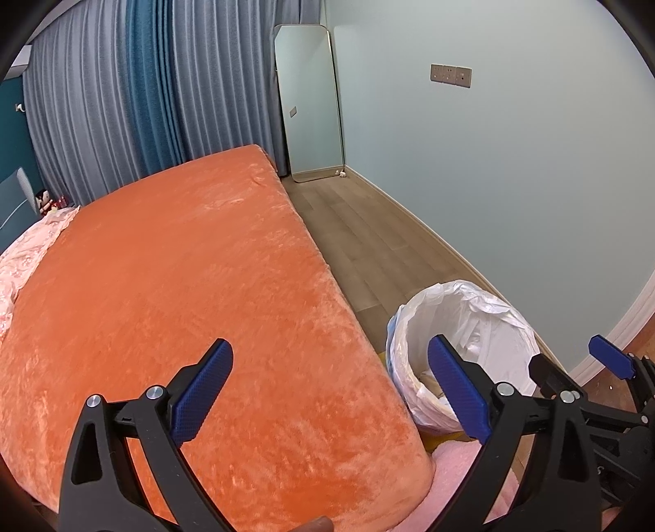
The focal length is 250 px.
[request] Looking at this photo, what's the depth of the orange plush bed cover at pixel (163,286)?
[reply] 50 cm.
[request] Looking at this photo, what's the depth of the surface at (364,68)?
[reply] 133 cm.
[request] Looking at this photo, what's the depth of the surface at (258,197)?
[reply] 79 cm.
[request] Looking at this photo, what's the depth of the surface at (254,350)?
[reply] 38 cm.
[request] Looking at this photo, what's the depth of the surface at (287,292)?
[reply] 47 cm.
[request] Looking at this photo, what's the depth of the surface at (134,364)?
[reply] 34 cm.
